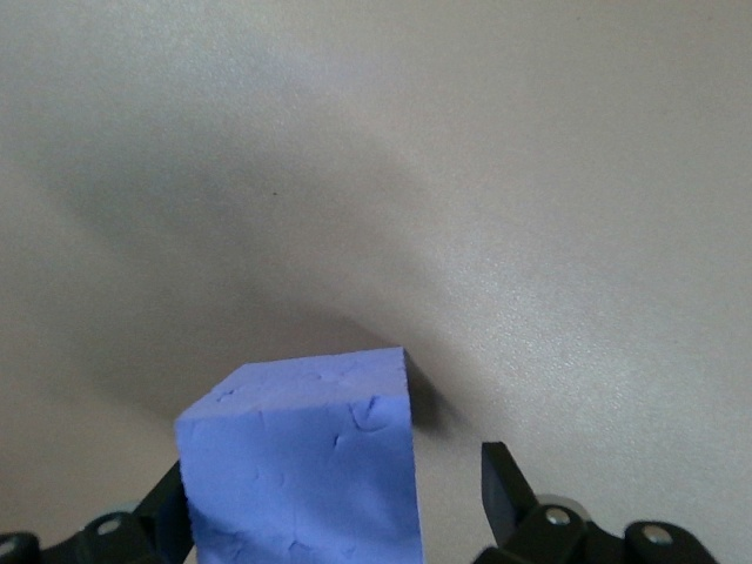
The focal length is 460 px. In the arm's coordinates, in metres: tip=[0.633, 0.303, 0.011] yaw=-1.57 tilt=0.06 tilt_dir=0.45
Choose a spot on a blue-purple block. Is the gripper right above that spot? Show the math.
Blue-purple block: pixel (296, 449)
Spot straight below the gripper: (348, 449)
Error right in the image ≈ -0.008 m
Error up in the image ≈ 0.022 m
Image right, in the arm's axes = (cos(yaw), sin(yaw)) = (cos(-1.57), sin(-1.57)) = (0.001, -1.000)
Image up, in the arm's axes = (-sin(yaw), cos(yaw)) = (1.000, 0.001)
Move = error right · image right + error up · image up = -0.008 · (0.001, -1.000) + 0.022 · (1.000, 0.001) = (0.022, 0.008) m
Target = tip + move = (0.633, 0.303) + (0.022, 0.008) = (0.655, 0.311) m
Distance to move = √(0.022² + 0.008²) = 0.023 m
Lined up (within 0.02 m)? 0.023 ≥ 0.02, so no
